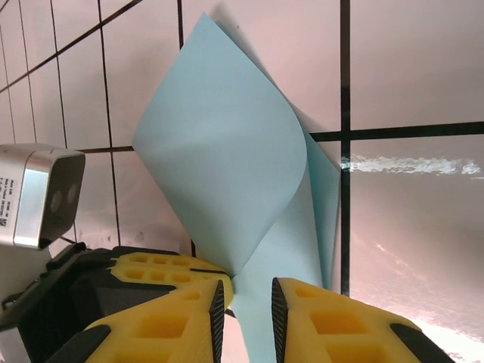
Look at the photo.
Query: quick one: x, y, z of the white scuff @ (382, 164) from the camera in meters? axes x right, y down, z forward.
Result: 0.053, -0.008, 0.113
